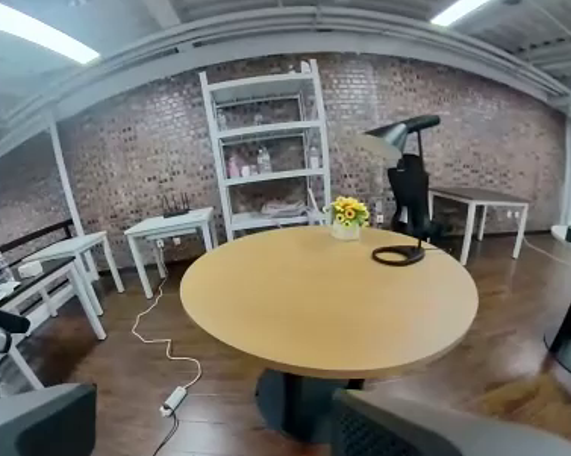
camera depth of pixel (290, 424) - 0.79 meters
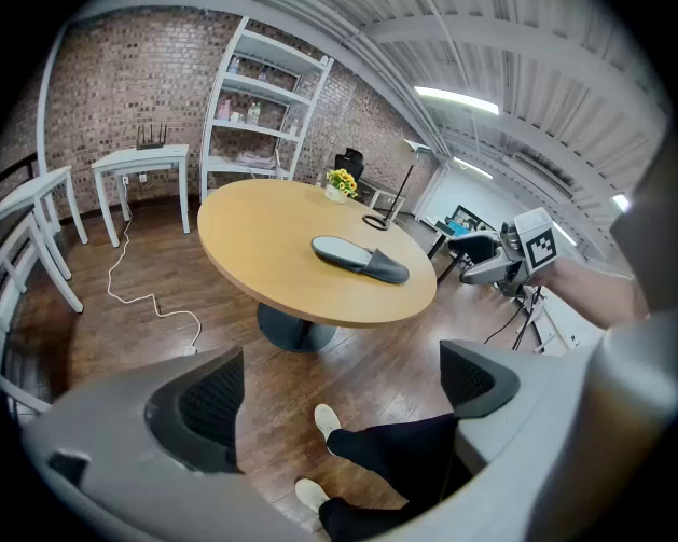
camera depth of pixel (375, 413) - 0.80 meters
